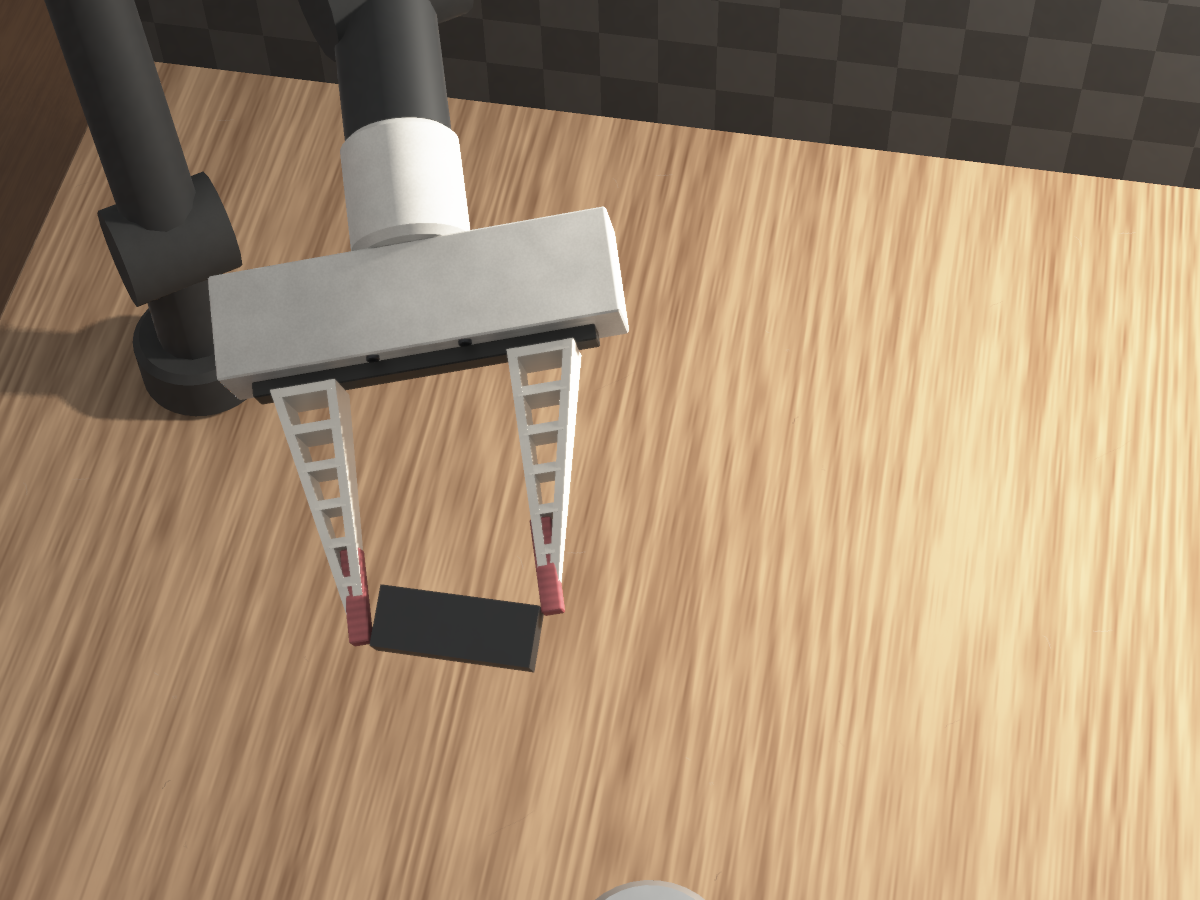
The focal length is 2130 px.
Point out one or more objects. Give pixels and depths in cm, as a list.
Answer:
- block (457, 628): 74.3 cm

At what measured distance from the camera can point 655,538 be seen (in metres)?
1.094

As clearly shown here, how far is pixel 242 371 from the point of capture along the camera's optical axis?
768 mm

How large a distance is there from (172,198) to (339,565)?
0.352 m

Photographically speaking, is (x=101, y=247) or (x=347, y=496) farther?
(x=101, y=247)

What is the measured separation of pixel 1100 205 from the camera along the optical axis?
4.008ft

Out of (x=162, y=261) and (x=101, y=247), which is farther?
(x=101, y=247)

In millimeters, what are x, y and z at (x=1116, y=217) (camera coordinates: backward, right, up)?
(-1216, 295, 133)

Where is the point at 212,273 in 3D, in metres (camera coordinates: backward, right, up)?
(-1.074, -0.195, 0.089)

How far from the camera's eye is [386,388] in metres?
1.155

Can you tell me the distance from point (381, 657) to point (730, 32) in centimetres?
40.9

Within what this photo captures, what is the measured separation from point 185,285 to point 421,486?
160 millimetres

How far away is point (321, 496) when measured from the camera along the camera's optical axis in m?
0.771

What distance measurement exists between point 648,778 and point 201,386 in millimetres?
319

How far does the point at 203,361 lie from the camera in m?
1.124

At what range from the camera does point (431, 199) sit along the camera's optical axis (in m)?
0.770

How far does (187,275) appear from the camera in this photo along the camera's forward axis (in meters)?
1.064

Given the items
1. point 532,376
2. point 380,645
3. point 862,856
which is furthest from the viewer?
point 532,376
